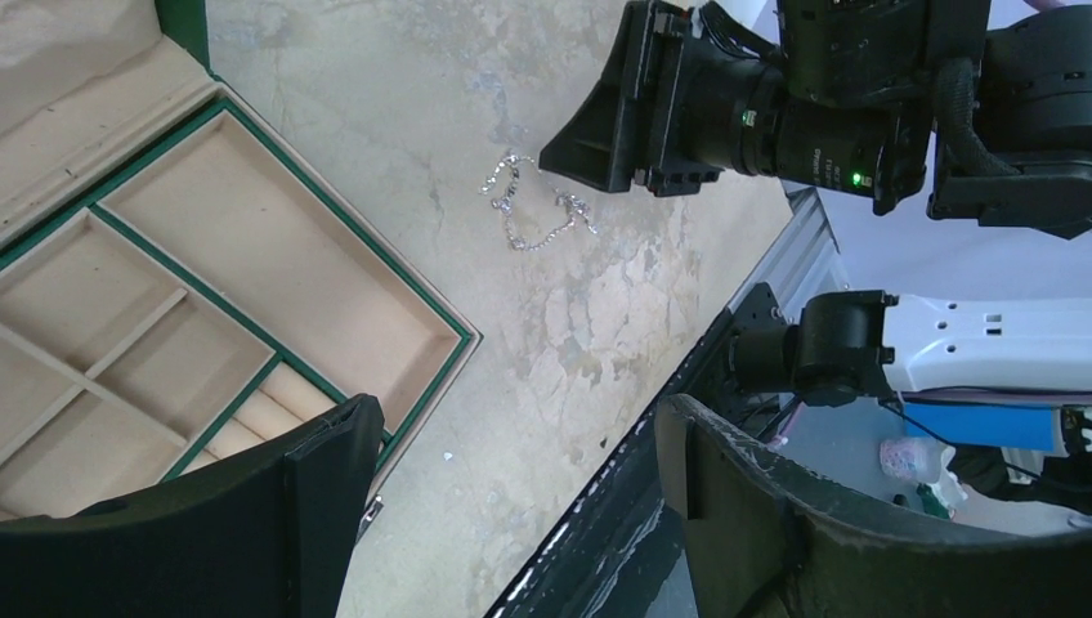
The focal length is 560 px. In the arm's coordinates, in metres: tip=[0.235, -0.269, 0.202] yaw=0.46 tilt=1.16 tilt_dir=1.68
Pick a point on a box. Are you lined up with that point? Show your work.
Box: pixel (214, 305)
Spot straight below the gripper: (312, 417)
Error right in the image ≈ -0.059 m
Error up in the image ≈ 0.043 m
Image right, in the arm's axes = (cos(yaw), sin(yaw)) = (cos(0.46), sin(0.46)) = (0.896, 0.444)
Image up, in the arm's axes = (-sin(yaw), cos(yaw)) = (-0.444, 0.896)
Move = error right × image right + error up × image up = -0.059 × (0.896, 0.444) + 0.043 × (-0.444, 0.896) = (-0.072, 0.012) m
New position = tip + move = (0.235, -0.269) + (-0.072, 0.012) = (0.163, -0.257) m
Distance to move = √((-0.072)² + 0.012²) = 0.073 m
Lined up (within 0.02 m)? 0.073 ≥ 0.02, so no
